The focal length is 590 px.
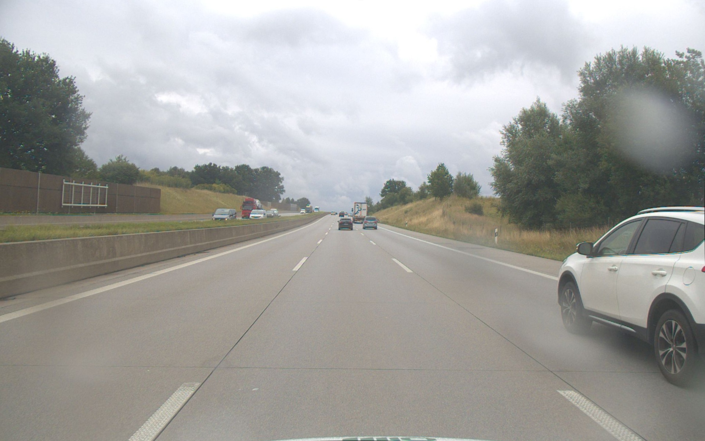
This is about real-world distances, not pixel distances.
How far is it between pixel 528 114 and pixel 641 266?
178 ft

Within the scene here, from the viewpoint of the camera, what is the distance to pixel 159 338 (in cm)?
749

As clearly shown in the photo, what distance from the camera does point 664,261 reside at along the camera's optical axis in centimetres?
632

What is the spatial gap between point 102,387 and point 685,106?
36.2 meters

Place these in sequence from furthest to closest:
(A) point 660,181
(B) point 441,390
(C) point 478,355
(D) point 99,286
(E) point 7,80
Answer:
(E) point 7,80 → (A) point 660,181 → (D) point 99,286 → (C) point 478,355 → (B) point 441,390

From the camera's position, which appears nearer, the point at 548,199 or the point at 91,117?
the point at 548,199

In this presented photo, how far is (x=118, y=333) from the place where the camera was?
25.7ft

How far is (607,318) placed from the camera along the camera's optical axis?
7.36m

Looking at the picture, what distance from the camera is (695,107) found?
3237cm

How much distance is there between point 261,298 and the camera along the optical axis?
11285mm

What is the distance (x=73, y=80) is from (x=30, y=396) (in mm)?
64245

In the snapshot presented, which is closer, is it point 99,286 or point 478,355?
point 478,355

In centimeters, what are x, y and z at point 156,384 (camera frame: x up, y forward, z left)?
(-146, 540, 184)

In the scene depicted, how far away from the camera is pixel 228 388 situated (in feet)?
17.6

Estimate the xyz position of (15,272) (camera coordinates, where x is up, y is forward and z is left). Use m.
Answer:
(-1.03, 11.57, 6.68)

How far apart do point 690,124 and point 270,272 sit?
27981 millimetres

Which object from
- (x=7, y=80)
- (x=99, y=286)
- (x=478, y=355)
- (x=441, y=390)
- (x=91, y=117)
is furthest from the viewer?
(x=91, y=117)

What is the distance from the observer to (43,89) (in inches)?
2314

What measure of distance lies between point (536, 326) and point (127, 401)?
5.98m

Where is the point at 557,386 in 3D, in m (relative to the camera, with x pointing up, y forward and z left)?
(-1.51, 5.52, -1.86)

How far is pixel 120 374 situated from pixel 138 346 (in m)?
1.36

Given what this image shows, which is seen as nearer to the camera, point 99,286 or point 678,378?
point 678,378

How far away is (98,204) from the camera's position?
6372cm
